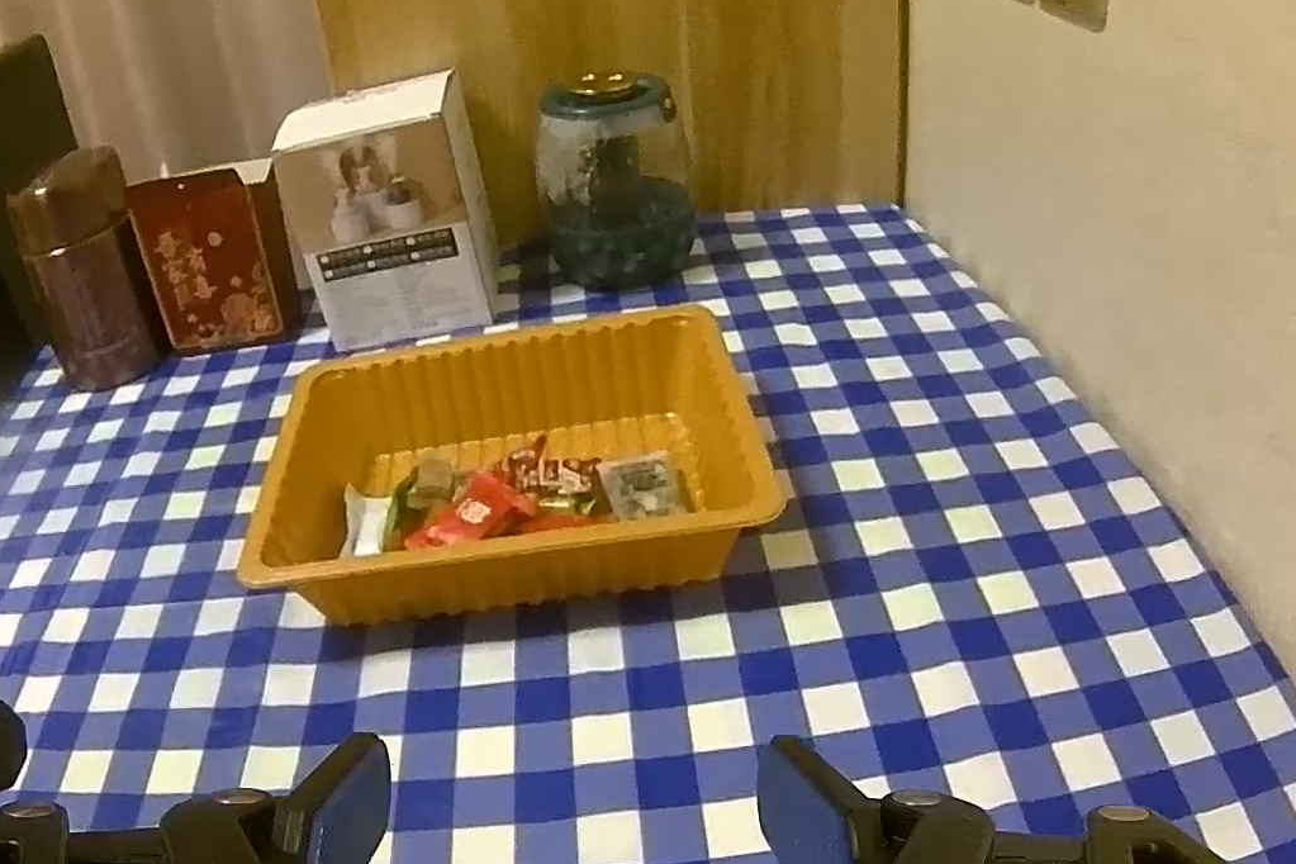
- Would the orange plastic tray at (x=622, y=385) make it through a 65 centimetres-wide passage?
- yes
- Camera-to-orange plastic tray at (x=622, y=385) range?
- 61.0 centimetres
